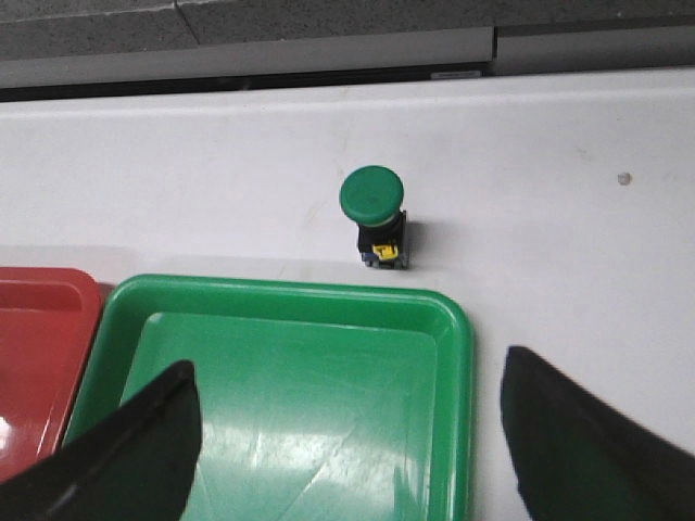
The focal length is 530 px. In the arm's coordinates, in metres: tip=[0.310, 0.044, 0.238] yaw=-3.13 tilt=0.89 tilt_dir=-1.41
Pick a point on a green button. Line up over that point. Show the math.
Green button: at (373, 190)
Where the gripper would land: (429, 490)
Offset right in the image ≈ -0.013 m
Offset up in the image ≈ 0.152 m
Image right, in the arm's axes = (cos(yaw), sin(yaw)) = (cos(-3.13), sin(-3.13)) = (-1.000, -0.012)
Image up, in the arm's axes = (-sin(yaw), cos(yaw)) = (0.012, -1.000)
Move = offset right × image right + offset up × image up = -0.013 × (-1.000, -0.012) + 0.152 × (0.012, -1.000) = (0.015, -0.152) m
Goal = tip + move = (0.310, 0.044) + (0.015, -0.152) = (0.325, -0.108) m
Distance to move = √(0.015² + (-0.152)²) = 0.153 m
Lined up before the move (within 0.02 m)? 0.153 ≥ 0.02, so no
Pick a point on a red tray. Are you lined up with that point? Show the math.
Red tray: at (49, 304)
Where the gripper would land: (429, 490)
Offset right in the image ≈ -0.271 m
Offset up in the image ≈ 0.135 m
Image right, in the arm's axes = (cos(yaw), sin(yaw)) = (cos(-3.13), sin(-3.13)) = (-1.000, -0.012)
Image up, in the arm's axes = (-sin(yaw), cos(yaw)) = (0.012, -1.000)
Move = offset right × image right + offset up × image up = -0.271 × (-1.000, -0.012) + 0.135 × (0.012, -1.000) = (0.273, -0.132) m
Goal = tip + move = (0.310, 0.044) + (0.273, -0.132) = (0.583, -0.088) m
Distance to move = √(0.273² + (-0.132)²) = 0.303 m
Lined up (within 0.02 m)? 0.303 ≥ 0.02, so no
